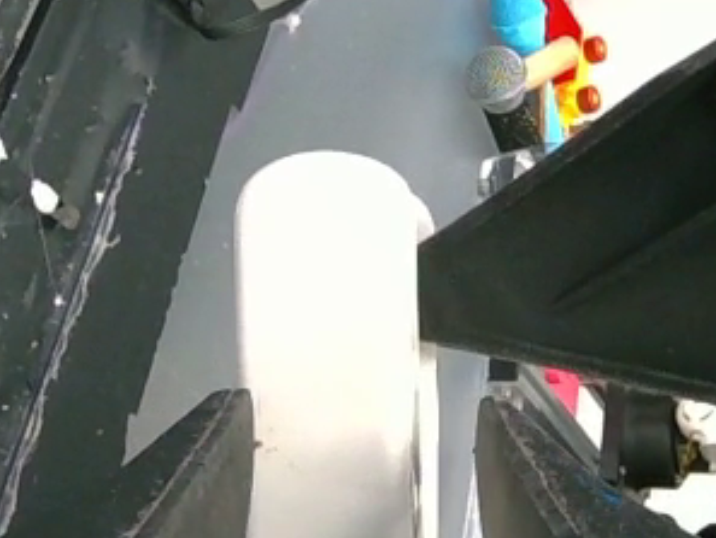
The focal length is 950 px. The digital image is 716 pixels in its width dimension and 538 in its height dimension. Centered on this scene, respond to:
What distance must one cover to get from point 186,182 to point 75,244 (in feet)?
0.267

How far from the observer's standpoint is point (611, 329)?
0.552 ft

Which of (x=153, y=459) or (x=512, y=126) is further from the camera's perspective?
(x=512, y=126)

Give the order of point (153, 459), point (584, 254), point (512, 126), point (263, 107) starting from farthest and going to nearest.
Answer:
point (512, 126) → point (263, 107) → point (584, 254) → point (153, 459)

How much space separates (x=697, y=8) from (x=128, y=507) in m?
3.072

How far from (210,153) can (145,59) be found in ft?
0.198

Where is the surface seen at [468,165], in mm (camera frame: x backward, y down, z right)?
(-792, -86, 93)

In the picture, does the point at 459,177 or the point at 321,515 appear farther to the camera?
the point at 459,177

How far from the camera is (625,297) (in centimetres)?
16.7

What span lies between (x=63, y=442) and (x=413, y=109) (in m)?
0.402

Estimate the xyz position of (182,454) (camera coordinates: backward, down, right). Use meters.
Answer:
(-0.111, 0.022, -0.021)

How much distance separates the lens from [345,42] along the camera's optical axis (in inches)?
24.68

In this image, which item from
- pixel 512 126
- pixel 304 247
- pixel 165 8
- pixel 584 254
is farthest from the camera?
pixel 512 126

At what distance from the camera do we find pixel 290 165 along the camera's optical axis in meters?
0.149

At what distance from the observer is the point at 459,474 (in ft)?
2.451

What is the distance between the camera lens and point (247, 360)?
0.149 m

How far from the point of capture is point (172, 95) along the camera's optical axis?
47.2 cm

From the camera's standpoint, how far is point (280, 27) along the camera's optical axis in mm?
561

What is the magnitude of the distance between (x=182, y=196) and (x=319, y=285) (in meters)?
0.340

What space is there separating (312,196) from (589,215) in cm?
5.4

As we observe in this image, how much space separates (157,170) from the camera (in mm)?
459

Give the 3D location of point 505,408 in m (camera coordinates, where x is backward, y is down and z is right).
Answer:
(-0.131, 0.020, 0.021)
